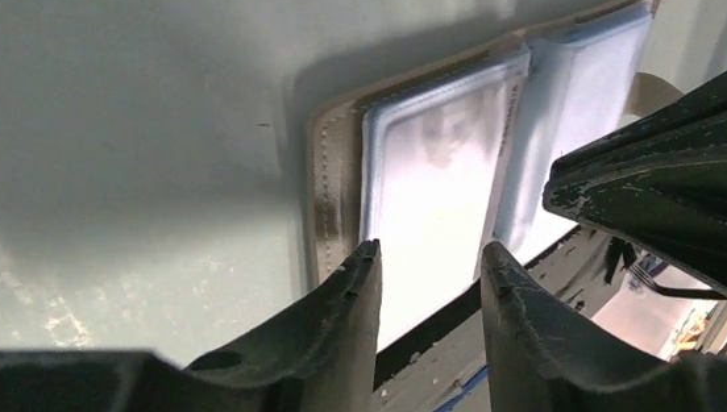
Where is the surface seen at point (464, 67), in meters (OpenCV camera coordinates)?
(0.027, -0.037, 0.149)

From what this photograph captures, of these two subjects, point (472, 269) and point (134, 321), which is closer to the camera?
point (134, 321)

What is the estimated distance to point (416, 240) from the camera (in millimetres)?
171

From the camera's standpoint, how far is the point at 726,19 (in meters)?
0.276

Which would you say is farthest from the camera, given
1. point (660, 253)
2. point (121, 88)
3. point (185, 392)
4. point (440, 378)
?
point (440, 378)

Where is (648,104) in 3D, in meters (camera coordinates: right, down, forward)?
(0.129, -0.046, 0.240)

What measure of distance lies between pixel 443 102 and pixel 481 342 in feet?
0.534

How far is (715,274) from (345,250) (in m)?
0.105

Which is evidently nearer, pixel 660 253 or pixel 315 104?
pixel 315 104

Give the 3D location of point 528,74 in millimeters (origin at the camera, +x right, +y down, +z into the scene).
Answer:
(50, -40, 166)

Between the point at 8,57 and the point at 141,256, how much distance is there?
4.7cm

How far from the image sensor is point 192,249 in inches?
5.12

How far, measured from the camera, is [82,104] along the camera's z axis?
9.9 cm

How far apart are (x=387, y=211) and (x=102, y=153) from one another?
72 mm

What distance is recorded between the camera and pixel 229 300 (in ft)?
0.480

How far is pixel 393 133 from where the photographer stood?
0.137 m

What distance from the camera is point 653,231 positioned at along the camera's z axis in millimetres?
157

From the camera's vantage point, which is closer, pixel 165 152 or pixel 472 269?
pixel 165 152

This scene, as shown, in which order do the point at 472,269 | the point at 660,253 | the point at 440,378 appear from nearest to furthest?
the point at 660,253 < the point at 472,269 < the point at 440,378

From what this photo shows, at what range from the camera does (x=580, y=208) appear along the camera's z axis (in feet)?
0.540

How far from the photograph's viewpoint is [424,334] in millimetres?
226
